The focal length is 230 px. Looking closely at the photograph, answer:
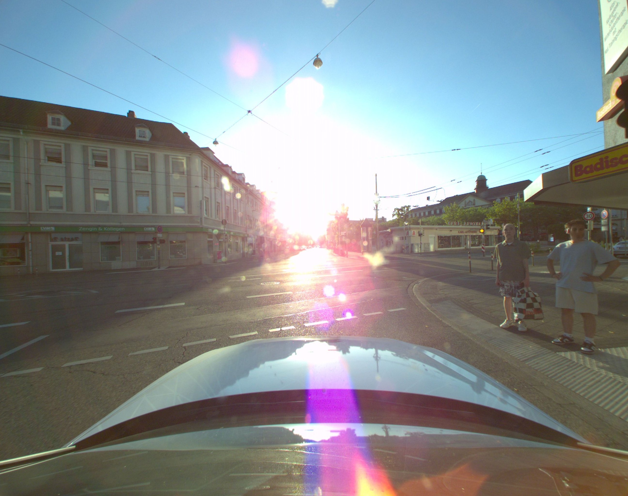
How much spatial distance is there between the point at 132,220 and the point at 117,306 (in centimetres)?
1892

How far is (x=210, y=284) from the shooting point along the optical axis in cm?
979

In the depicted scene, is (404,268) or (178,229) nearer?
(404,268)

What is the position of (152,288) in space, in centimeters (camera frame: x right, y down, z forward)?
(-649, 163, 922)

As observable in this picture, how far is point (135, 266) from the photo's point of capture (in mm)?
21157

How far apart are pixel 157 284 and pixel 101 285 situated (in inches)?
105

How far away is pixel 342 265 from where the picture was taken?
16.8m

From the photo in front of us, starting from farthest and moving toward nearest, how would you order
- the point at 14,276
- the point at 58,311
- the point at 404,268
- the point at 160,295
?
the point at 14,276 > the point at 404,268 > the point at 160,295 > the point at 58,311

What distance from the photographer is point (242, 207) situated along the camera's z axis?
36.6m

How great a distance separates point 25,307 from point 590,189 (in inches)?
657

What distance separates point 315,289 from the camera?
8245mm

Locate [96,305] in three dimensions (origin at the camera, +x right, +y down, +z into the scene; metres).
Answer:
(-6.30, 1.66, 6.67)

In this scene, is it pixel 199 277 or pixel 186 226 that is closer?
pixel 199 277

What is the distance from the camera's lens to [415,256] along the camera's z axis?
79.0 ft

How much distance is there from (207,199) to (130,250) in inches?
329

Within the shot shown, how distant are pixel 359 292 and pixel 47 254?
25.7 meters

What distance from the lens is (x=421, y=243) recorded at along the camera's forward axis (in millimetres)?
34850

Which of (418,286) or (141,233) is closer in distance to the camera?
(418,286)

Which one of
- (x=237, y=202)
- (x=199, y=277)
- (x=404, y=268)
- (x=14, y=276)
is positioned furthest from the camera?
(x=237, y=202)

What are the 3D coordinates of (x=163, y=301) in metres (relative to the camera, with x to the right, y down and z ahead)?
(-4.54, 1.58, 6.88)

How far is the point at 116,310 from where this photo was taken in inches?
233

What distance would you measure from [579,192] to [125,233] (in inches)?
1133

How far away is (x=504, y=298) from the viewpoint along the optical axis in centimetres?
426
